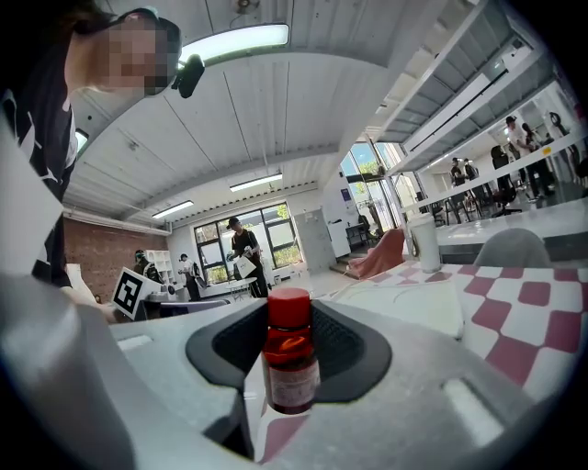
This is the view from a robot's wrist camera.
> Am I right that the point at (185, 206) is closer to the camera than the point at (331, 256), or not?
yep
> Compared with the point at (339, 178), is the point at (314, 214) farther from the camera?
nope
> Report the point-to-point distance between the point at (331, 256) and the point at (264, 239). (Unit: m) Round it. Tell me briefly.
2.2m or so.
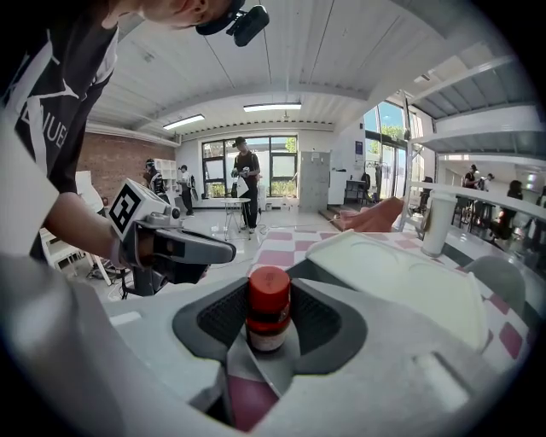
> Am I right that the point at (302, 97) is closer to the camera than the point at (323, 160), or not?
yep
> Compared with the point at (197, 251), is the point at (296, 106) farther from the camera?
yep
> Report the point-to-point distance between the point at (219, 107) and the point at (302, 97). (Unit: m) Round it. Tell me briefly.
2.1m or so.
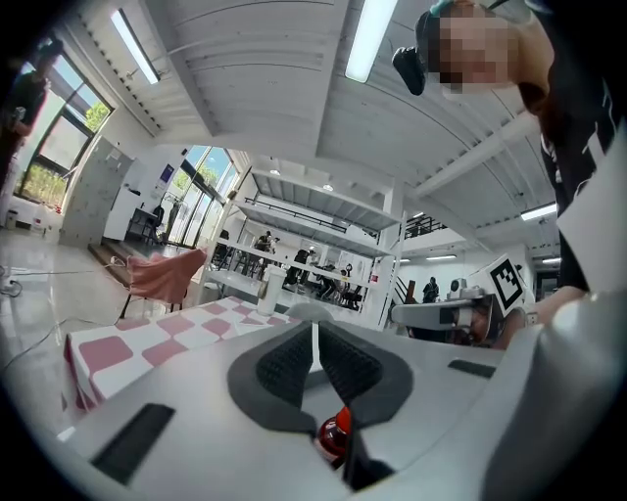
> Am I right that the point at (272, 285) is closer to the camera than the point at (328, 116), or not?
yep
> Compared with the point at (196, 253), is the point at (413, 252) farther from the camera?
yep
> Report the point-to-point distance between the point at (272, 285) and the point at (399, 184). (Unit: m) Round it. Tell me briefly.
2.7m or so.
